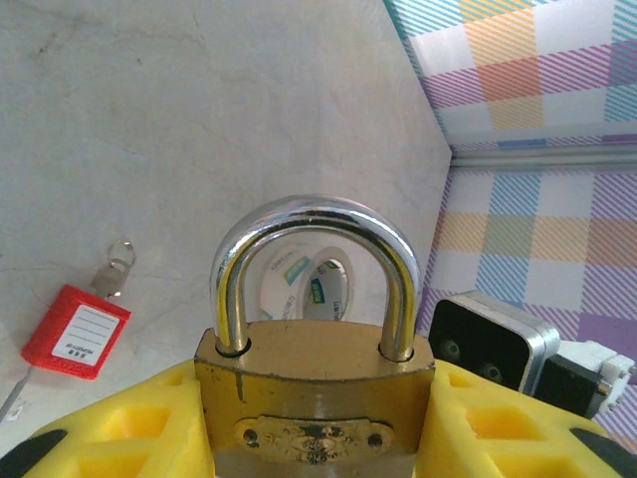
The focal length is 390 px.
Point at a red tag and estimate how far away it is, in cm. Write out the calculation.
Position in the image: (76, 332)
Edges: (43, 318), (108, 354)
Size in the image = sqrt((108 - 43)**2 + (354 - 318)**2) = 74 px
Actual size ~ 4.2 cm
Depth = focal length * actual size / size in the image = 390 * 4.2 / 74 = 22.1 cm
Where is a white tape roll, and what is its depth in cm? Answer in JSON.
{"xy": [323, 284], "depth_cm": 43.1}
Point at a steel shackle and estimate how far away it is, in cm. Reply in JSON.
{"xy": [314, 213], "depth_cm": 7.3}
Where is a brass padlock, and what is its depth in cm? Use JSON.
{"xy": [314, 399], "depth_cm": 7.4}
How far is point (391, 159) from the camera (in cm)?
58.3
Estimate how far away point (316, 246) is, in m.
0.376
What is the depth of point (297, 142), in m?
0.400
